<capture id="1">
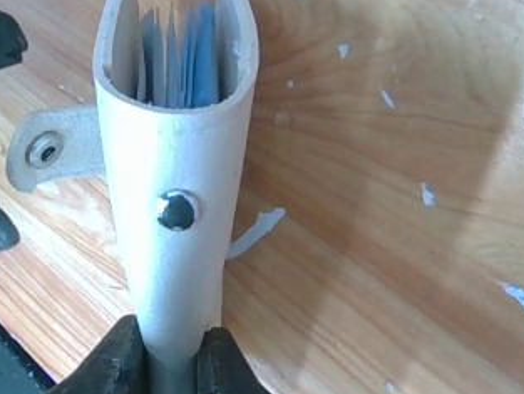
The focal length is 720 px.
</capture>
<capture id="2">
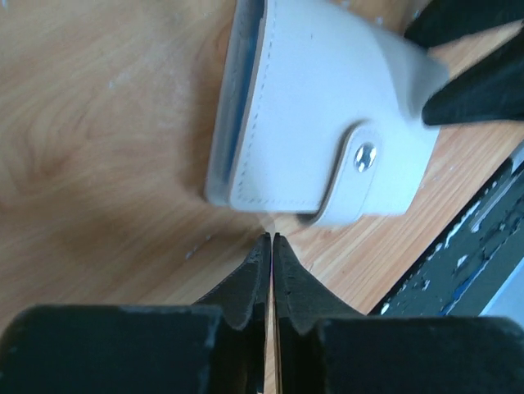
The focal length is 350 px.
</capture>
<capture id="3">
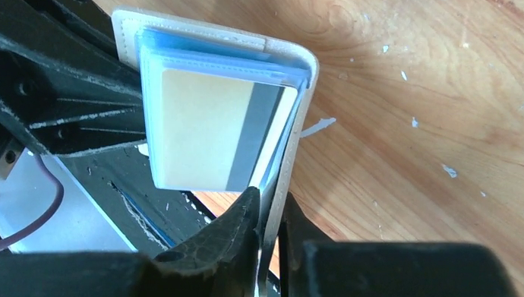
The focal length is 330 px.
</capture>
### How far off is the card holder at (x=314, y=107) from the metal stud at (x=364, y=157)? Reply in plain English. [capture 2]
Roughly 0.032 m in a straight line.

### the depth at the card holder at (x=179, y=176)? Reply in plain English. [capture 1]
0.106 m, roughly.

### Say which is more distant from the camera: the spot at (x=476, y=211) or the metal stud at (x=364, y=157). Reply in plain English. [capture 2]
The farther one is the spot at (x=476, y=211).

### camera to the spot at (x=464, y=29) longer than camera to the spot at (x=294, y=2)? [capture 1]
No

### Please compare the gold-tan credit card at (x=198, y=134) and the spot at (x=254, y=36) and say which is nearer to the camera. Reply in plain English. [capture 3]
The spot at (x=254, y=36), I think.

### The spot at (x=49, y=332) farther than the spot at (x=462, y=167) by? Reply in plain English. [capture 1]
It's 0.125 m farther away.

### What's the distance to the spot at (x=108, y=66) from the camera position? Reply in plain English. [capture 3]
0.135 m or so.

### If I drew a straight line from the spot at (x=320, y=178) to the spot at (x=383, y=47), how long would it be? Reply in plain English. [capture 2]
0.054 m or so.

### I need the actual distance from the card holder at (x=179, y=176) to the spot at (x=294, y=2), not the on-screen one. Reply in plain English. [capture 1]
I'd say 0.070 m.

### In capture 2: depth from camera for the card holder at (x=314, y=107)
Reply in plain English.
Its depth is about 0.119 m.

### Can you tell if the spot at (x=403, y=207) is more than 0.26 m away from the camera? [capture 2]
No

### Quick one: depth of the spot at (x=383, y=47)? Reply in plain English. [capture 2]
0.131 m from the camera.

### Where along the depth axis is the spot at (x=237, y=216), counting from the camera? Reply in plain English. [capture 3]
The depth is 0.106 m.

